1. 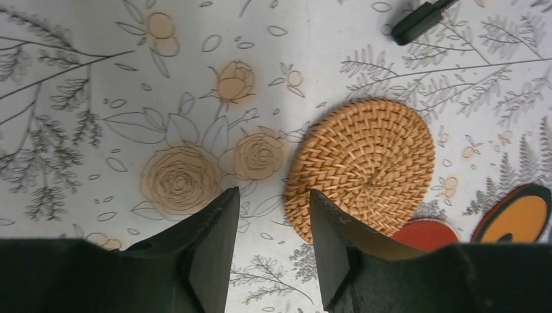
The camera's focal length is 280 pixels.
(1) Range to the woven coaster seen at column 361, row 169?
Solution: About 0.162 m from the camera.
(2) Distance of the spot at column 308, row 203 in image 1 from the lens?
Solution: Roughly 0.162 m.
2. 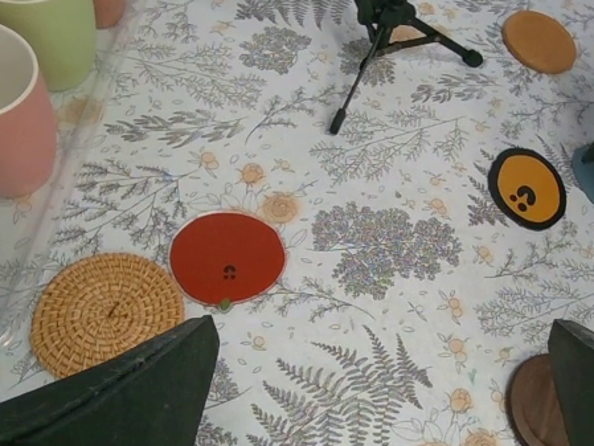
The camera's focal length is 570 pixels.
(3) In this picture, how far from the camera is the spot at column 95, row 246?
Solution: I'd estimate 0.447 m.
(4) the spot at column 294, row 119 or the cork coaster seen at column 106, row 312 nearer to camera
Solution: The cork coaster seen at column 106, row 312 is closer to the camera.
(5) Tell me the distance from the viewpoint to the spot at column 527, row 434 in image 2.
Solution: 0.407 m.
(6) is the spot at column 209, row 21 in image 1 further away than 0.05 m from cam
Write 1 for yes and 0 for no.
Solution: 1
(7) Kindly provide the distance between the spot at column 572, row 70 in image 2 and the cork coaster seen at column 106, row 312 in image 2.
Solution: approx 0.541 m
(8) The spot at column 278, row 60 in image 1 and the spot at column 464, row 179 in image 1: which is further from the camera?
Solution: The spot at column 464, row 179 in image 1 sits farther back.
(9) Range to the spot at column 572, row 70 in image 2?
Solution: I'd say 0.617 m.
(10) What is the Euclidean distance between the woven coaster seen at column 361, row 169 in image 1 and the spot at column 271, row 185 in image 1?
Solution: Best guess: 0.053 m.
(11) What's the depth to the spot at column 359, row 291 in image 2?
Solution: About 0.454 m.
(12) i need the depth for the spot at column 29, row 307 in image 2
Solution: Its depth is about 0.419 m.
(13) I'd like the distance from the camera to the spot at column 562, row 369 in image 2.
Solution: Approximately 0.128 m.
